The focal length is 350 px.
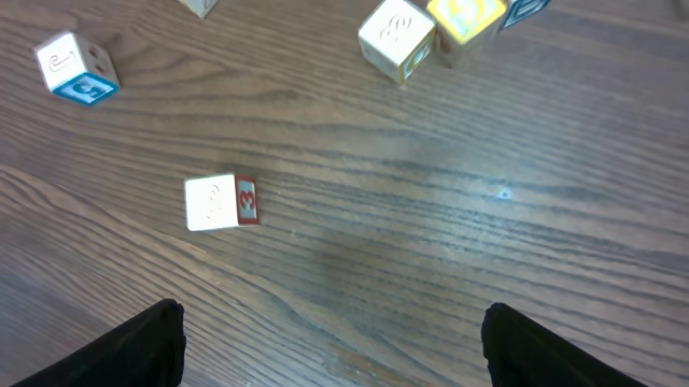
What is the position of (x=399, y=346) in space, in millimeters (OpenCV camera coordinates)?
(34, 89, 201)

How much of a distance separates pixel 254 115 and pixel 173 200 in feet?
0.26

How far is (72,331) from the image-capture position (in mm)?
240

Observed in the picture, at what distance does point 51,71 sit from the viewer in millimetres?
223

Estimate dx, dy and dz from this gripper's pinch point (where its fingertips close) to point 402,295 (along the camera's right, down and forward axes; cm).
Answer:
(3.5, 2.5, 10.8)

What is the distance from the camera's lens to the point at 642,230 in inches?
7.23

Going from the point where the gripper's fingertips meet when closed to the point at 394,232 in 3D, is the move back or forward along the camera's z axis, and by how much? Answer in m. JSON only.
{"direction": "forward", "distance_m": 0.112}

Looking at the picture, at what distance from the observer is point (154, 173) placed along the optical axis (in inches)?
9.37

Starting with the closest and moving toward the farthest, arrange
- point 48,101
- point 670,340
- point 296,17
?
point 670,340 → point 296,17 → point 48,101

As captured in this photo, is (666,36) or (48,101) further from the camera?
(48,101)

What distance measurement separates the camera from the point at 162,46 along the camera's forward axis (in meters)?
0.24

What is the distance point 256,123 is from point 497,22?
5.95 inches

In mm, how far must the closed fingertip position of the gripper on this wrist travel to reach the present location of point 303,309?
126

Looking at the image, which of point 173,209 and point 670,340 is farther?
point 173,209

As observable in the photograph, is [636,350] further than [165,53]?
No

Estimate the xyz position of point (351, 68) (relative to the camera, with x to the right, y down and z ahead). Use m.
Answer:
(0.006, -0.078, 0.219)

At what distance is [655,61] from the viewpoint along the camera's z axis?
0.19 meters

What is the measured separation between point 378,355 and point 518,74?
182 millimetres

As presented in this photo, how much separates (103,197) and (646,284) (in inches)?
13.23

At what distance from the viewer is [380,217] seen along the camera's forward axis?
20.9cm

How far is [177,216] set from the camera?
9.15 inches

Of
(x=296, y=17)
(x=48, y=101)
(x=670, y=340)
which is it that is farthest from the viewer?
(x=48, y=101)

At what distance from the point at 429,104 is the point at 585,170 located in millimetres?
93

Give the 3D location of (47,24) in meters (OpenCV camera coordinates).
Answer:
(-0.224, -0.128, 0.264)

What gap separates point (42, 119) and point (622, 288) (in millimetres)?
394

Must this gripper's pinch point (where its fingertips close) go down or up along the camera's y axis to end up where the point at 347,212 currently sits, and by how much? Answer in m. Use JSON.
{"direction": "up", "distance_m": 0.022}

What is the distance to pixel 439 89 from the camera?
208mm
